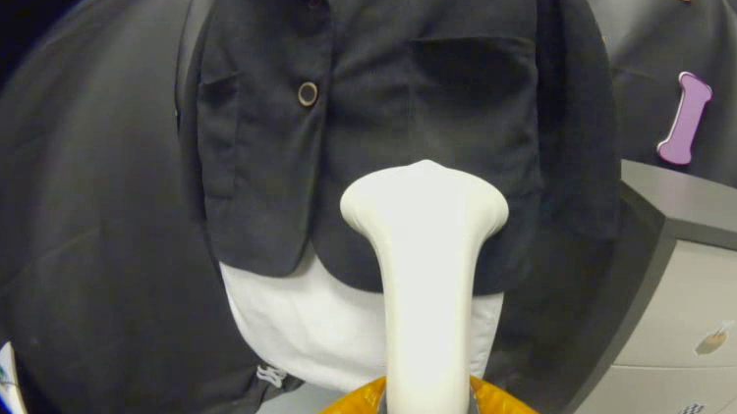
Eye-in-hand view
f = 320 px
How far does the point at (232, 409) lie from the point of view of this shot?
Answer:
Looks like 40.4 inches.
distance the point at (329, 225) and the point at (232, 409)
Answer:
Close to 53.8 inches.
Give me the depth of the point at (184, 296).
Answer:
Close to 35.6 inches.
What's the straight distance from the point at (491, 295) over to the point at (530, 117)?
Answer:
roughly 6.9 inches
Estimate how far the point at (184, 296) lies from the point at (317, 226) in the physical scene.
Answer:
About 35.8 inches apart.
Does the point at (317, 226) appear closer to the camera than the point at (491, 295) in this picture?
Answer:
no
